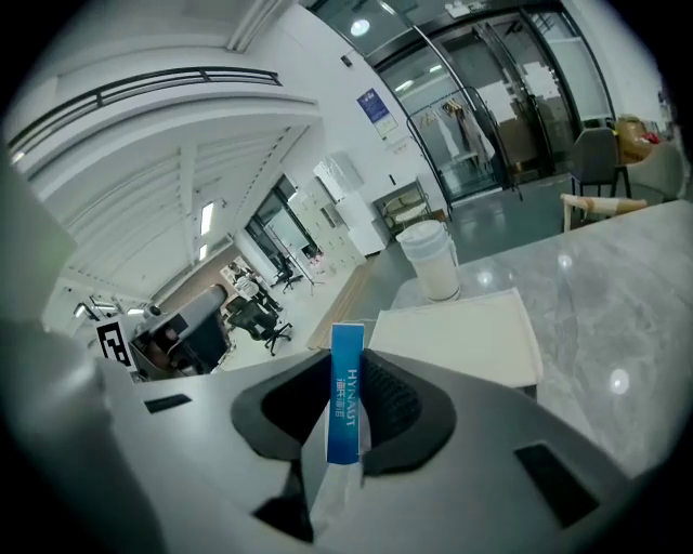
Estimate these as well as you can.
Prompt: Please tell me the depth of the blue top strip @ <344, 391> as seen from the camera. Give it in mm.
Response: approximately 98mm

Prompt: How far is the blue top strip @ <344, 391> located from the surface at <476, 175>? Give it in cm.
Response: approximately 307.5cm

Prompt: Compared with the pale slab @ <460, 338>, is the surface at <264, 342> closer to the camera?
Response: no

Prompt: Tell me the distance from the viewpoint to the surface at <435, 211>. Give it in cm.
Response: approximately 225.1cm

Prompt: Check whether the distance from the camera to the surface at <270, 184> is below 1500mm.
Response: no

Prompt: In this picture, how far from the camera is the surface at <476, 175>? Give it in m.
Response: approximately 1.875m

